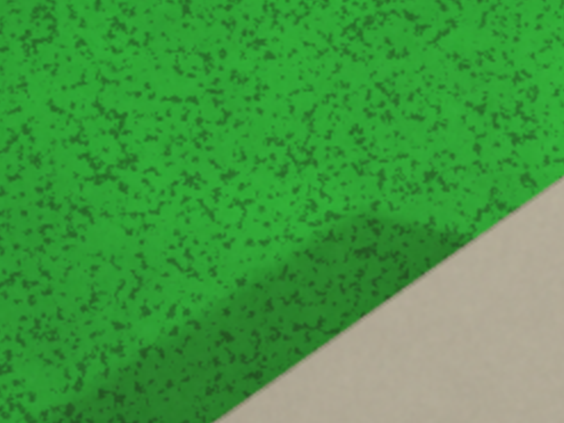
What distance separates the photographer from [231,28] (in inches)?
11.95

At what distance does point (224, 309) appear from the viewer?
276mm

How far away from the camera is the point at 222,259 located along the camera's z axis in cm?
28.0

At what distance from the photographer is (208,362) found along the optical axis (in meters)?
0.271

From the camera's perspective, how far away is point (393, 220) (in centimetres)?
28.2

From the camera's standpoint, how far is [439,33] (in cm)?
30.1

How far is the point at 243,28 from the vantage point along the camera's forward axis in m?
0.303

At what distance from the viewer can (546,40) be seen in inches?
11.80
